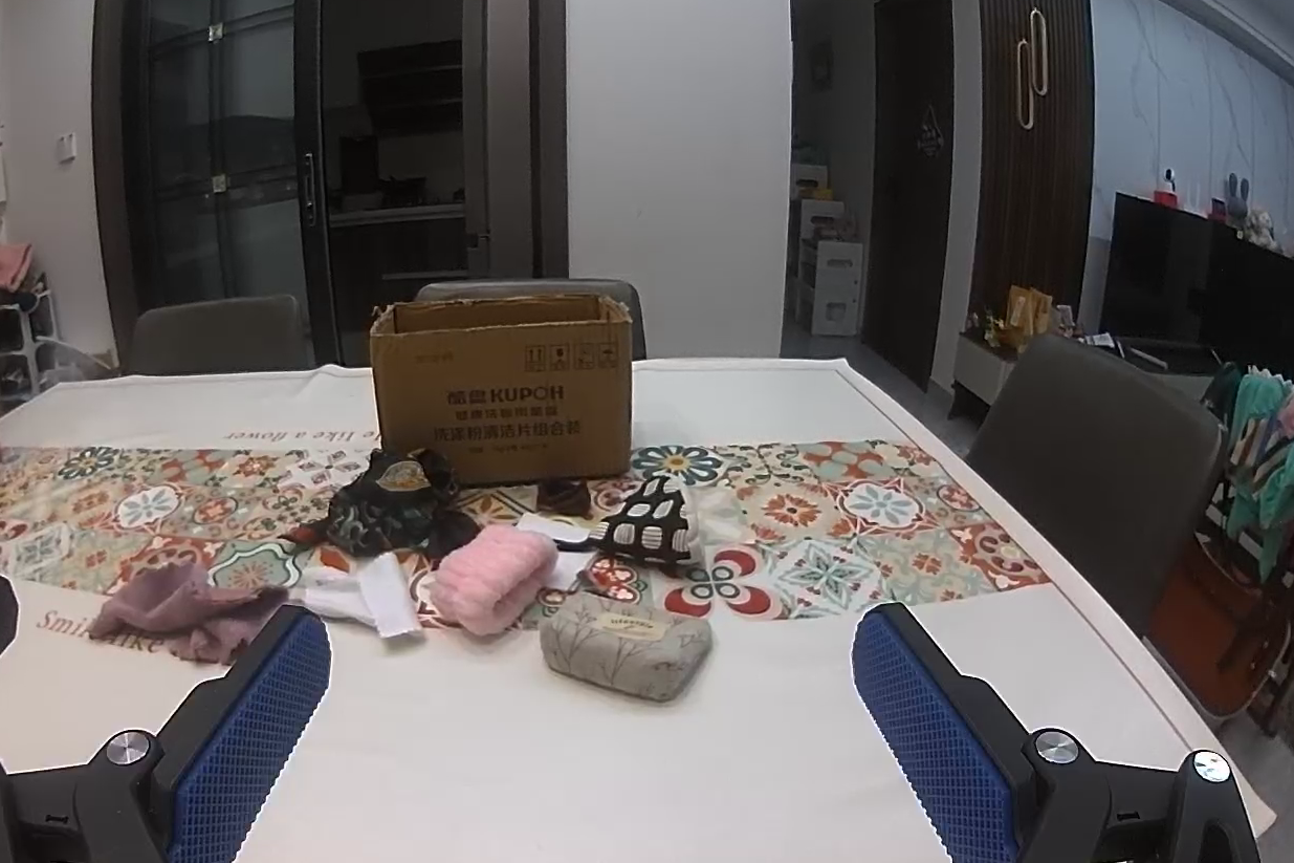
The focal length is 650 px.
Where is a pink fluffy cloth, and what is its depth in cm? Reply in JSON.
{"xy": [484, 586], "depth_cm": 39.8}
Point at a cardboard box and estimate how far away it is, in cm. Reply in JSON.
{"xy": [519, 387], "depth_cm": 56.5}
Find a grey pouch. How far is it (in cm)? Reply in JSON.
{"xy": [630, 648], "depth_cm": 35.8}
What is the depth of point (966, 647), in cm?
37.3
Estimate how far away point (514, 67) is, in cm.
163.9
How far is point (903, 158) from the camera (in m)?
3.032
